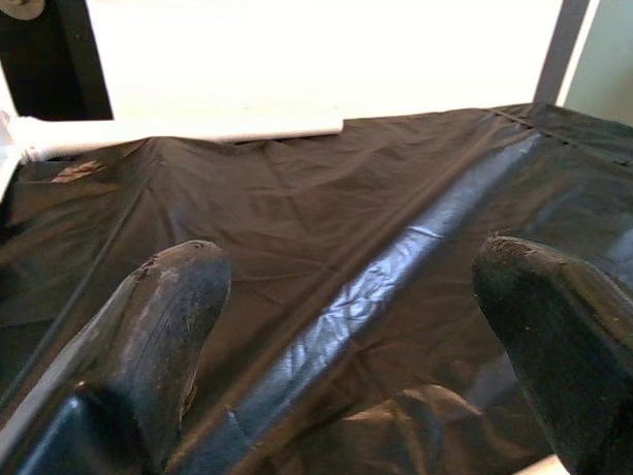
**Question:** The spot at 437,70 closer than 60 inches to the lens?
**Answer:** Yes.

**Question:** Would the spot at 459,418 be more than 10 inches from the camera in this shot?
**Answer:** No.

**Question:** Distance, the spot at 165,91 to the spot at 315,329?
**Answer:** 20.2 inches.

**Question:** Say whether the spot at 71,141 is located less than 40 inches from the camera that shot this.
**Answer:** Yes.

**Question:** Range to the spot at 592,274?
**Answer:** 2.8 inches.

